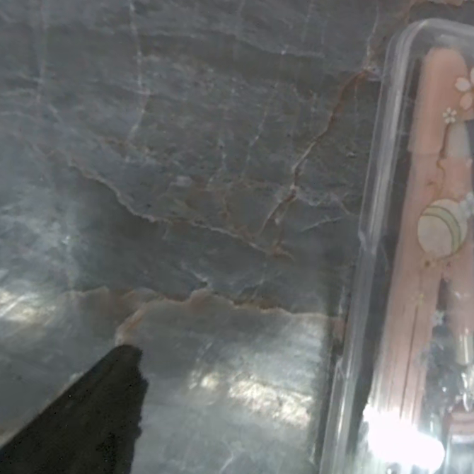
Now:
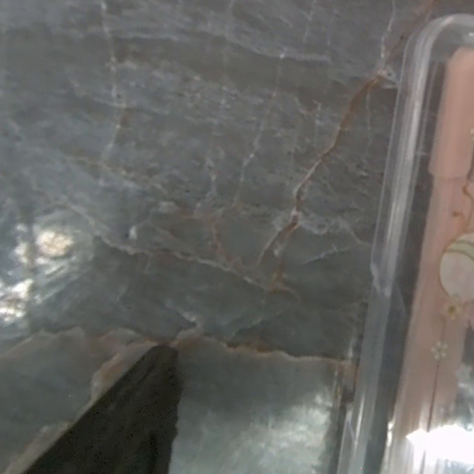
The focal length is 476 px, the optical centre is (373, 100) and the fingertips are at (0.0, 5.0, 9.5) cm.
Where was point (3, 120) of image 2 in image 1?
[44, 104]
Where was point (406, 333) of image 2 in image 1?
[389, 284]
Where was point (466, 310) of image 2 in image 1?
[439, 264]
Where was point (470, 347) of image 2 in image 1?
[442, 296]
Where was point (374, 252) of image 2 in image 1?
[361, 221]
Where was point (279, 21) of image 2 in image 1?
[281, 23]
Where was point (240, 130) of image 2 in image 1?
[247, 115]
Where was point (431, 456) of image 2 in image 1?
[410, 392]
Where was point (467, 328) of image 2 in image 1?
[440, 280]
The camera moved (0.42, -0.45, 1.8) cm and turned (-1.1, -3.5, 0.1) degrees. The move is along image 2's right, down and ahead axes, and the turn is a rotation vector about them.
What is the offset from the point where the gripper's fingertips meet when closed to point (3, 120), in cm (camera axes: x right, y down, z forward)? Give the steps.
Same point in image 1: (44, 104)
Lens distortion: small
Without the rotation = (44, 104) rotated by (1.1, 3.5, -0.1) degrees = (85, 95)
Disparity in x = 85 - 3 = 82 px
Pixels from centre = 85 - 373 = -288 px
Depth = (focal length · move right - pixels from centre · move ahead) / disparity = (476 · 0.42 - (-288) · 1.8) / 82 = (199.92 - (-518.4)) / 82 = 718.32 / 82 = 8.8 cm
Right of the camera = (x - centre x) · depth / focal length = (3 - 373) · 8.8 / 476 = -6.8 cm
Down from the camera = (y - centre y) · depth / focal length = (120 - 100) · 8.8 / 476 = 0.4 cm
Offset = (right, down, depth) - fingertips = (-6.8, 0.4, 8.8) - (0.0, 5.0, 9.5) = (-6.8, -4.6, -0.7) cm
Would the fingertips close on that exact spot? no
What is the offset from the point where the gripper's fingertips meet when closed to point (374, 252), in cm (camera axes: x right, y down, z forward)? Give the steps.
Same point in image 1: (361, 221)
Lens distortion: small
Without the rotation = (361, 221) rotated by (1.1, 3.5, -0.1) degrees = (390, 211)
Disparity in y = 211 - 252 = -41 px
Pixels from centre = 211 - 100 = 111 px
Depth = (focal length · move down - pixels from centre · move ahead) / disparity = (476 · (-0.45) - 111 · 1.8) / (-41) = (-214.2 - 199.8) / (-41) = -414 / (-41) = 10.1 cm
Right of the camera ≈ 0.0 cm
Down from the camera ≈ 3.0 cm
Offset = (right, down, depth) - fingertips = (0.0, 3.0, 10.1) - (0.0, 5.0, 9.5) = (0.0, -2.0, 0.6) cm
Would the fingertips close on that exact spot? maybe
